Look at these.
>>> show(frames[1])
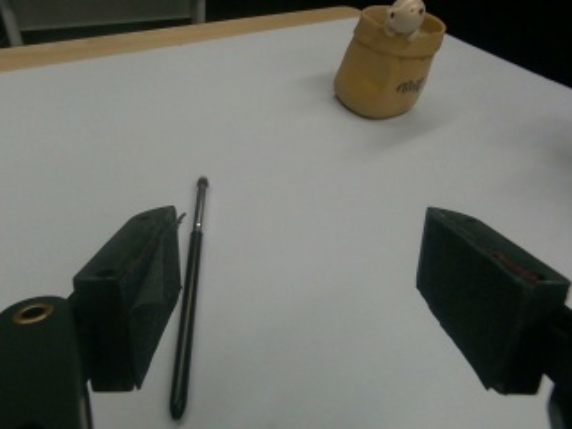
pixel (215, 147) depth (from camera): 29.7 centimetres
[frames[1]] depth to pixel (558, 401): 6.7 centimetres
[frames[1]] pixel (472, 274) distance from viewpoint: 8.3 centimetres
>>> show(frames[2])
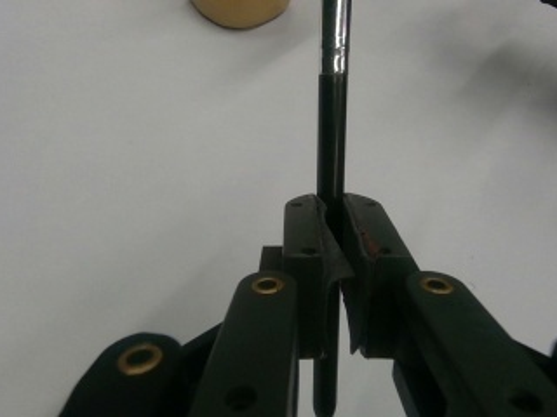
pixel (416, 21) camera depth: 33.9 centimetres
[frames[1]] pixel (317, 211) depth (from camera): 26.5 centimetres
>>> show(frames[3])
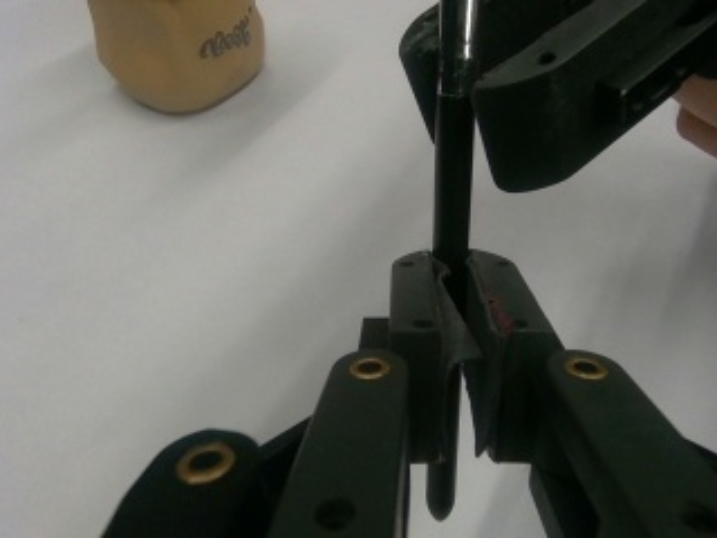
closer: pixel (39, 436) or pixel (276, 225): Pixel (39, 436)
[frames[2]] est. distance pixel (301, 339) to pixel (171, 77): 21.7 centimetres
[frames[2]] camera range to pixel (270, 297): 6.9 centimetres
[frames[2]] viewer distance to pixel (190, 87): 24.5 centimetres
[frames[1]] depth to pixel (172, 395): 16.2 centimetres
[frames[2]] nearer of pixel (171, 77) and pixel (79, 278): Pixel (79, 278)
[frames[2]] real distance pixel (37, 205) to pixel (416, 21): 33.3 centimetres
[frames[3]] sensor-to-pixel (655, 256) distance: 22.0 centimetres
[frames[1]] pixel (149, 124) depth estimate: 30.5 centimetres
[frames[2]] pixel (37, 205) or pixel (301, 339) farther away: Pixel (37, 205)
